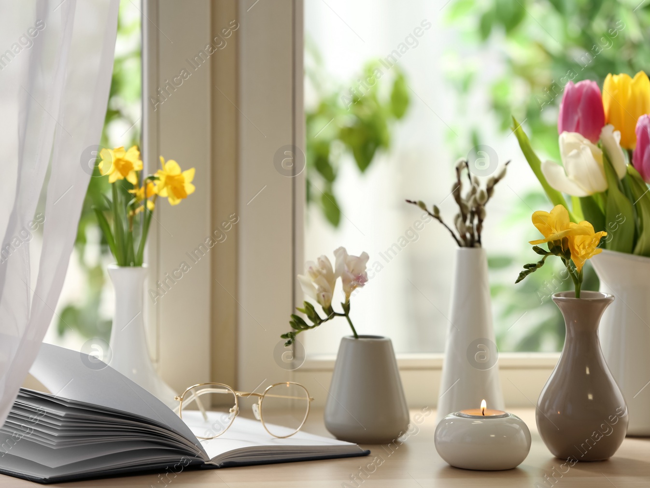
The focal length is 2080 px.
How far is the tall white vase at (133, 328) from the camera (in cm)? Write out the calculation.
Endpoints: (136, 266), (171, 408)
Actual size ≈ 14.0 cm
Size in pixels = √((171 − 136)² + (408 − 266)²) = 146 px
Distance from the camera = focal length × actual size ÷ size in pixels = 2080 × 14.0 ÷ 146 = 199.5 cm
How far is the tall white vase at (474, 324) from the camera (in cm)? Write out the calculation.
Endpoints: (458, 248), (478, 408)
Actual size ≈ 15.2 cm
Size in pixels = √((478 − 458)² + (408 − 248)²) = 161 px
Distance from the camera = focal length × actual size ÷ size in pixels = 2080 × 15.2 ÷ 161 = 196.4 cm
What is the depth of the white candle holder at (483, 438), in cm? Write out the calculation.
Endpoints: (434, 438), (531, 438)
Actual size ≈ 8.5 cm
Size in pixels = 531 − 434 = 97 px
Distance from the camera = focal length × actual size ÷ size in pixels = 2080 × 8.5 ÷ 97 = 182.3 cm
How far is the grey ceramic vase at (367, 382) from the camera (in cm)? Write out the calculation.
Endpoints: (366, 335), (366, 444)
Actual size ≈ 10.0 cm
Size in pixels = 444 − 335 = 109 px
Distance from the camera = focal length × actual size ÷ size in pixels = 2080 × 10.0 ÷ 109 = 190.8 cm
